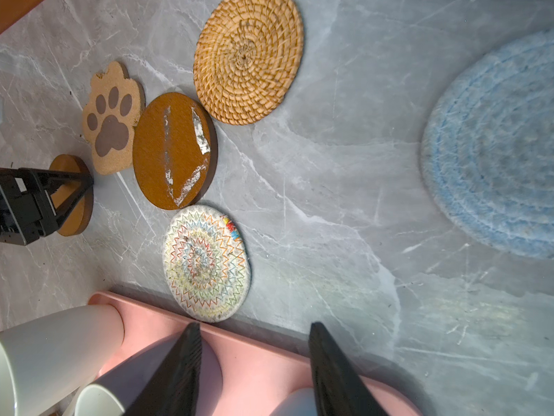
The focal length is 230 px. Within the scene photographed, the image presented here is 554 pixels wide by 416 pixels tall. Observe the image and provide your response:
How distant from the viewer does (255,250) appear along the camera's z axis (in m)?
0.205

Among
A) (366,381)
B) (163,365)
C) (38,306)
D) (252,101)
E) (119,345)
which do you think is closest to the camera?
(163,365)

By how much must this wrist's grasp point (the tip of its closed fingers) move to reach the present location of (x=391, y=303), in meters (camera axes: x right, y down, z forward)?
(0.086, 0.013, 0.072)

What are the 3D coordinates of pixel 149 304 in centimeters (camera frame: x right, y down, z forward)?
(-14.3, 10.1, 25.2)

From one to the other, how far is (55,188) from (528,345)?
1.399 ft

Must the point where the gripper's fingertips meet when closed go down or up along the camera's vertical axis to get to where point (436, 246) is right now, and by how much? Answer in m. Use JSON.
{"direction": "up", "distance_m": 0.026}

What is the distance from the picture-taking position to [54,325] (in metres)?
0.224

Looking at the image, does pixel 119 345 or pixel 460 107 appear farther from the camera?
pixel 119 345

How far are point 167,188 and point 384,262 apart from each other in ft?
0.660

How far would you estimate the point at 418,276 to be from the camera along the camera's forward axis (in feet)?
0.524

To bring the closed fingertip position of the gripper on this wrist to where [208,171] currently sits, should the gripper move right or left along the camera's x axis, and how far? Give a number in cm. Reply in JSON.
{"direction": "left", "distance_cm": 5.5}

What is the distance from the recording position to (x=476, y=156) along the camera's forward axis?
14.1cm

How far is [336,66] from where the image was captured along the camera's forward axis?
0.559ft

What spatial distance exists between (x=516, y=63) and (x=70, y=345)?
1.326 ft

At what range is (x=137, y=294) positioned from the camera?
271 mm

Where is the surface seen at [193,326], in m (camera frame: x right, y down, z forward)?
(-0.033, 0.043, 0.090)

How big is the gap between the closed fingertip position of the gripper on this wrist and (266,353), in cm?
12.8

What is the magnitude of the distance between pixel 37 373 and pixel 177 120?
9.77 inches

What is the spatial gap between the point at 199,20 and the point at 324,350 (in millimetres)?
269

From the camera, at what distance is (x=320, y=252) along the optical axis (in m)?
0.183

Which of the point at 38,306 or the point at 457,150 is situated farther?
the point at 38,306

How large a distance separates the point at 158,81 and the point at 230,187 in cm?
14.3

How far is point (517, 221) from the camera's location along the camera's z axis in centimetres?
13.8

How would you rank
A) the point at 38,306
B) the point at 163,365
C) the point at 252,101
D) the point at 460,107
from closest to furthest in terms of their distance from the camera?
the point at 163,365
the point at 460,107
the point at 252,101
the point at 38,306

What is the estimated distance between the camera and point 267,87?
0.187 metres

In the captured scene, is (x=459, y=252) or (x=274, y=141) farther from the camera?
(x=274, y=141)

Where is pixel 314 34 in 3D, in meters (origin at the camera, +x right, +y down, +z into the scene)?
(0.027, -0.123, 0.176)
